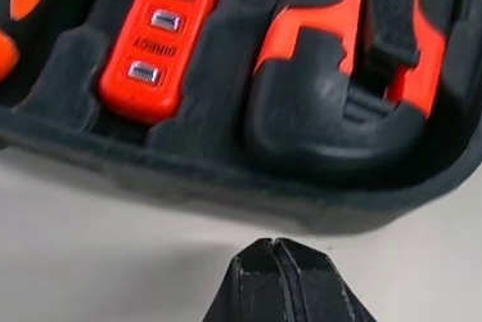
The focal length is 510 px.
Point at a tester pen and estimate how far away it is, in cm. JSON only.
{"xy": [172, 9], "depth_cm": 11.9}
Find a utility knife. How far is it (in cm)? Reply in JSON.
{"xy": [337, 36], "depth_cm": 10.9}
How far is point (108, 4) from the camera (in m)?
0.126
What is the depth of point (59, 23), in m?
0.123
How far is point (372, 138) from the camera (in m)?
0.103
